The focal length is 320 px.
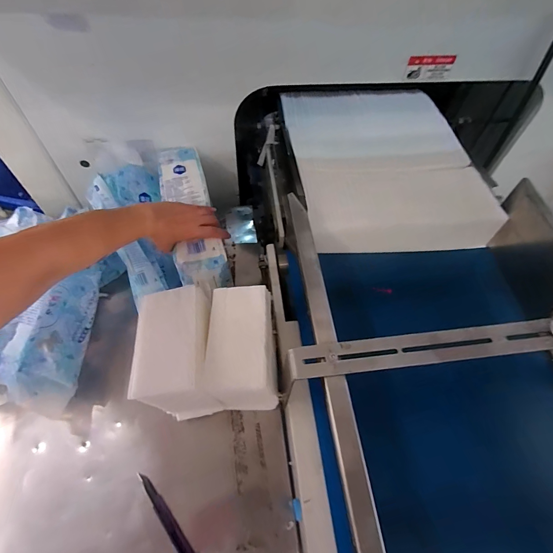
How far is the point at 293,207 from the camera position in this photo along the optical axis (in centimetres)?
55.2

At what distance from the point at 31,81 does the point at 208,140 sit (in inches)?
12.67

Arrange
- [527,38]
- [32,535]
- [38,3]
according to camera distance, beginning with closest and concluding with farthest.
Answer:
[38,3], [32,535], [527,38]

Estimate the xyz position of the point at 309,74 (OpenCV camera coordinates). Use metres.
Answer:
(0.062, -0.383, 0.617)

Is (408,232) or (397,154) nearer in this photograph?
(408,232)

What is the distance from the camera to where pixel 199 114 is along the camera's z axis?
0.672 meters

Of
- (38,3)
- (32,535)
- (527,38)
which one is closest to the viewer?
(38,3)

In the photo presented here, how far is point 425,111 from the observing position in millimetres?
810

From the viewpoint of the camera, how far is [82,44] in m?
0.540

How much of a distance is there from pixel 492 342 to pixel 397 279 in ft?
0.802

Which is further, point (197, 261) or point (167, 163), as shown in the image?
point (167, 163)

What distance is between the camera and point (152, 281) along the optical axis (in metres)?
0.605

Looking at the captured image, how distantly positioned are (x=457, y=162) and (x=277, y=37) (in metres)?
0.456

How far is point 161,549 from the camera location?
0.476 metres

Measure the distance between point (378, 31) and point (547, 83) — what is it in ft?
1.615

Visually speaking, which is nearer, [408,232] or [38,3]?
[38,3]

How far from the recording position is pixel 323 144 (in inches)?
29.42

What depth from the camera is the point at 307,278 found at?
1.575 feet

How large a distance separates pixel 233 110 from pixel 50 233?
1.508 ft

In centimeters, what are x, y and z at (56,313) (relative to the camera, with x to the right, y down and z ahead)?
(-37.7, 6.4, 55.6)

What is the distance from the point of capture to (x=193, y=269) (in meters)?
0.544

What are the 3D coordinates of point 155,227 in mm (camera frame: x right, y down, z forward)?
(-190, -78, 510)

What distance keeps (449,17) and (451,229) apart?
361 millimetres
